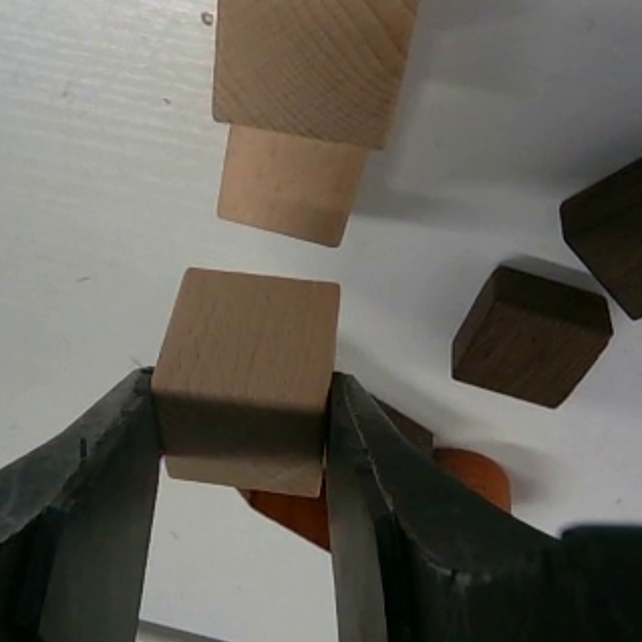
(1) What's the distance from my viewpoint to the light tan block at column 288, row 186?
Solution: 175 millimetres
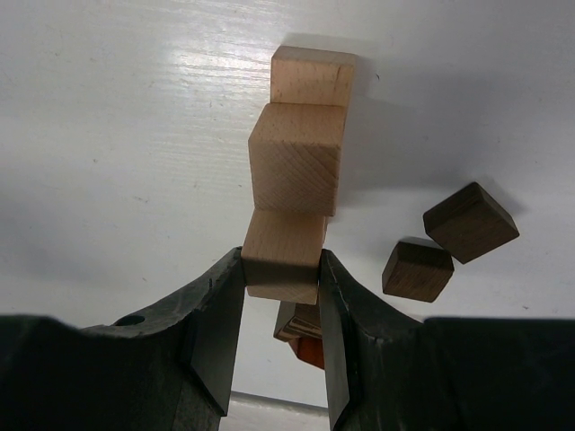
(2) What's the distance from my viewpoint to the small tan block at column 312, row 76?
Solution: 126 millimetres
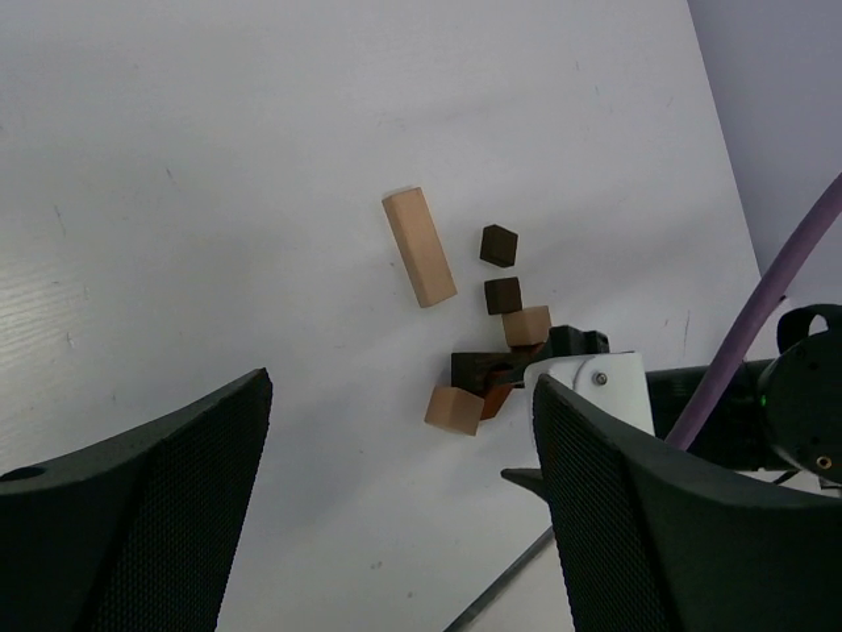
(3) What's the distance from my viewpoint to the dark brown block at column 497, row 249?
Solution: 444 millimetres
